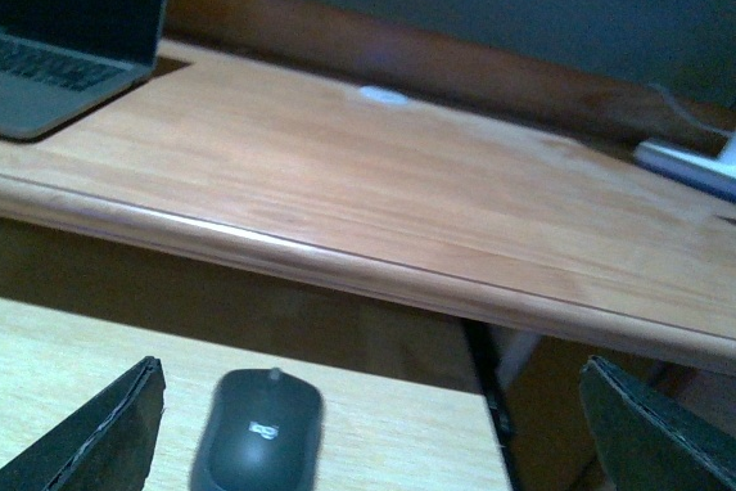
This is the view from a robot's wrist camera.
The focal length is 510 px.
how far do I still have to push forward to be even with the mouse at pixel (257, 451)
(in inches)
2.8 in
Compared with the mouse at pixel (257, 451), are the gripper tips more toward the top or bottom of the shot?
Top
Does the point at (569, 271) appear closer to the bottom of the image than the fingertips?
No
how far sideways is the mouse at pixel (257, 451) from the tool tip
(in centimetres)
Left by 3.7 cm
